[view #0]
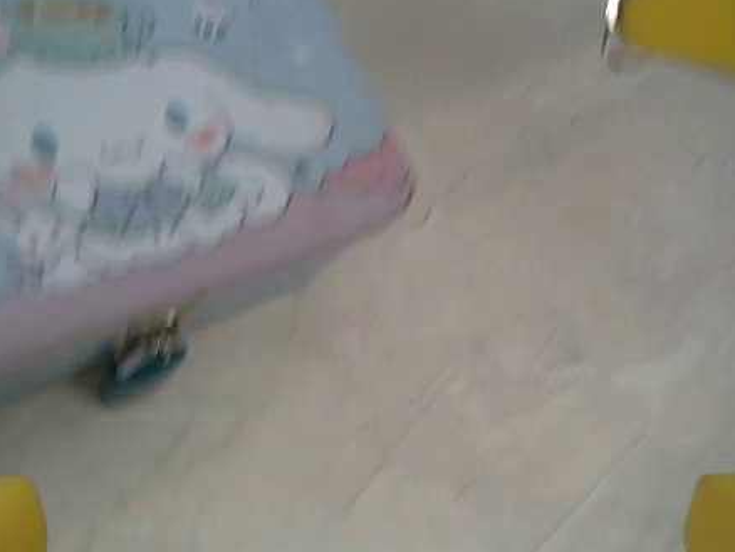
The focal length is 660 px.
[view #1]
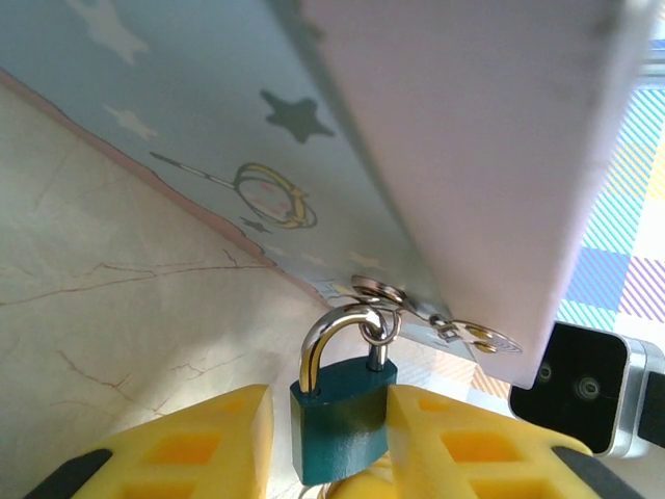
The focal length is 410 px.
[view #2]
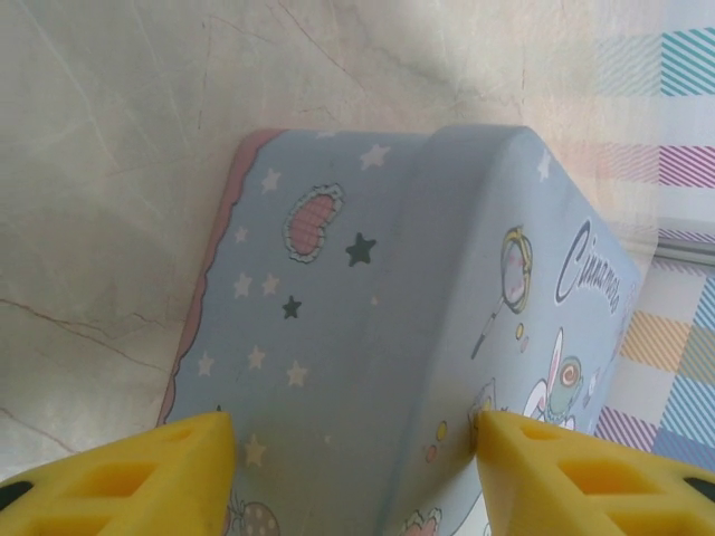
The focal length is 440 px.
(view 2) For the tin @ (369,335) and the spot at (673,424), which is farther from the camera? The spot at (673,424) is more distant.
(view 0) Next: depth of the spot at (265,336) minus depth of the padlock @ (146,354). Close to 5.3 centimeters.
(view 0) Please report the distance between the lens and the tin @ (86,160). I'd estimate 16.0 centimeters.
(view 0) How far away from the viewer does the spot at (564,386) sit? 31.0 centimeters or so.
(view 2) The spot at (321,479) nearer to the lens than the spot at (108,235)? yes
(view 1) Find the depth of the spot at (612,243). That's 61.5 centimeters.
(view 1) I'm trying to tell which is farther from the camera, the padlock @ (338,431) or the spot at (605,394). That's the spot at (605,394).
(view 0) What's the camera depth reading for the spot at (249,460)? Close to 22.8 centimeters.
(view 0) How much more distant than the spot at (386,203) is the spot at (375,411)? By about 5.7 centimeters.
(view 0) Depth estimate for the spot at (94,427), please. About 20.9 centimeters.
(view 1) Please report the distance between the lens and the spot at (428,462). Roughly 6.0 centimeters.
